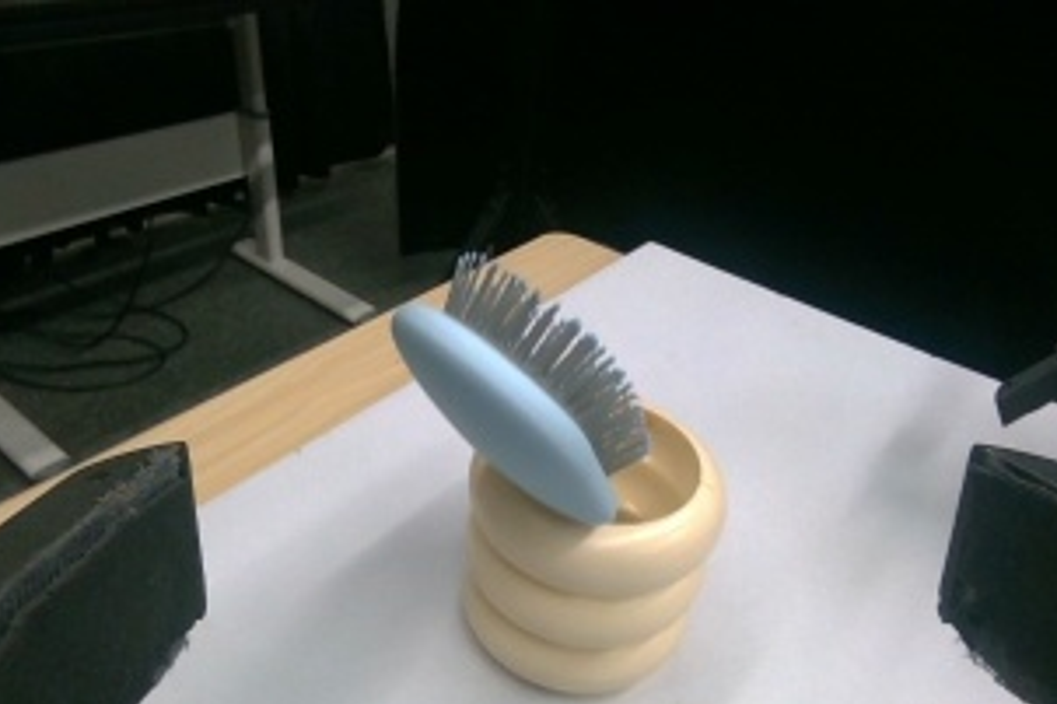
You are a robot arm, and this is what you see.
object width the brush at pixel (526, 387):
4.6cm.
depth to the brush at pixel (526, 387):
18.6cm.
